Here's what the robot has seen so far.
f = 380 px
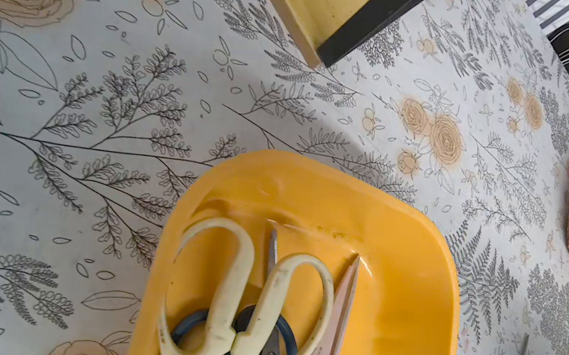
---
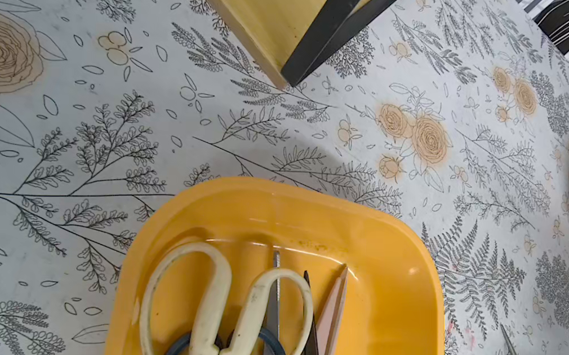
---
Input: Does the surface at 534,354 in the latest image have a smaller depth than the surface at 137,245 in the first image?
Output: No
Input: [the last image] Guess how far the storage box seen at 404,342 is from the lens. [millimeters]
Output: 218
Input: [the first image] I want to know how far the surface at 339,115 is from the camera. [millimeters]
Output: 271
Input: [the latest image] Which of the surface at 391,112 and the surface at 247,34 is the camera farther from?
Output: surface at 391,112
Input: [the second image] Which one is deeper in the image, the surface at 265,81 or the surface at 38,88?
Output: surface at 265,81
